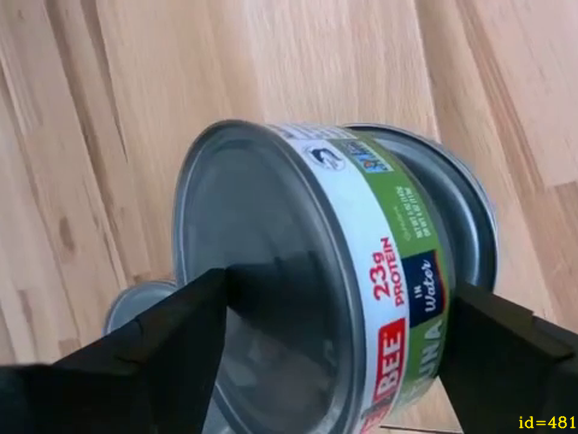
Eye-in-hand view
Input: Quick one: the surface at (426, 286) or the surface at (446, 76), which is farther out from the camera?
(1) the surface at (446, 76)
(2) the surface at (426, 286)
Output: 1
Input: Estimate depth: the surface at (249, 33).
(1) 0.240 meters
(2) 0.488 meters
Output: 1
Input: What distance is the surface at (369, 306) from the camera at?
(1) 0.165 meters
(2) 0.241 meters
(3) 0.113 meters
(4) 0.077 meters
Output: 4
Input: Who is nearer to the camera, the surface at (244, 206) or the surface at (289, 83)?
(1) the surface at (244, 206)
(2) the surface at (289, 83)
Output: 1
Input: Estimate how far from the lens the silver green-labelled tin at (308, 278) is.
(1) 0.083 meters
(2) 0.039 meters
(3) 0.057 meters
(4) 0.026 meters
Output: 1
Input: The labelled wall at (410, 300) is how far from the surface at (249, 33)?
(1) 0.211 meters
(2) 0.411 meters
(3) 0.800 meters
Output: 1
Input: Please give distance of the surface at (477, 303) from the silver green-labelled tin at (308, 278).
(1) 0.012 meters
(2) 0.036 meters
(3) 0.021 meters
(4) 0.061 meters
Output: 2
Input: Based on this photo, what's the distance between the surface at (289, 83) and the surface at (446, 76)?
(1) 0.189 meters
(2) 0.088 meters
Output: 2
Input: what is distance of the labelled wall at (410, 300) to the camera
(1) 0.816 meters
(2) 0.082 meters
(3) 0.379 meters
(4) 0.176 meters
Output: 2
